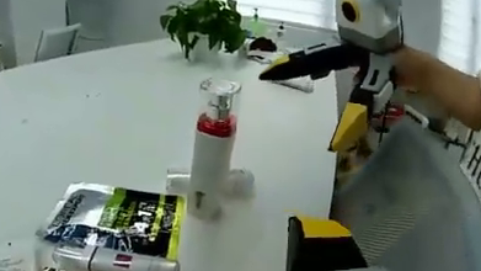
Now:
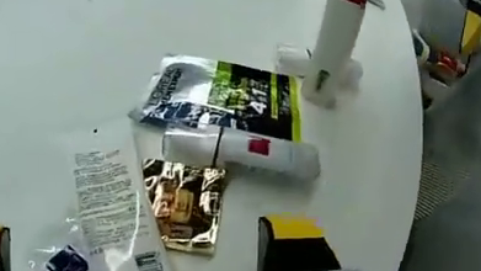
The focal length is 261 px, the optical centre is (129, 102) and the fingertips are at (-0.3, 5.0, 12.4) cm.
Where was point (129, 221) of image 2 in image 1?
out of view
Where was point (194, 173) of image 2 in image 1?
out of view
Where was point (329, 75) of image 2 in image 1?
[204, 195]
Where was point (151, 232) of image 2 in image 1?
out of view
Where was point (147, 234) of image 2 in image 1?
out of view
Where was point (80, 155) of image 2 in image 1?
out of view
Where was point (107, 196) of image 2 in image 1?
out of view
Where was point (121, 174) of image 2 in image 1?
out of view
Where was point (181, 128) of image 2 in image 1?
[68, 247]
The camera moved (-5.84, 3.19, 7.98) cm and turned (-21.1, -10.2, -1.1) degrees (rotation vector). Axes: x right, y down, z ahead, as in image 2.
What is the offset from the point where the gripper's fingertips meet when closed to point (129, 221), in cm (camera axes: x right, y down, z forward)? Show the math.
In image 1: out of view, so can't triangulate
Estimated depth ~ 13.9 cm
Right of the camera ~ 0.0 cm
Down from the camera ~ 6.8 cm
From the fingertips = (right, down, depth) - fingertips = (0.0, 6.8, 13.9) - (-0.3, 5.0, 12.4) = (0.3, 1.8, 1.5) cm
Between the fingers? maybe
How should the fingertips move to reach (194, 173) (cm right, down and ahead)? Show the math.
In image 1: out of view, so can't triangulate
Estimated depth ~ 18.1 cm
Right of the camera ~ 4.7 cm
Down from the camera ~ 5.1 cm
From the fingertips = (right, down, depth) - fingertips = (4.7, 5.1, 18.1) - (-0.3, 5.0, 12.4) = (5.0, 0.1, 5.7) cm
Between the fingers? no
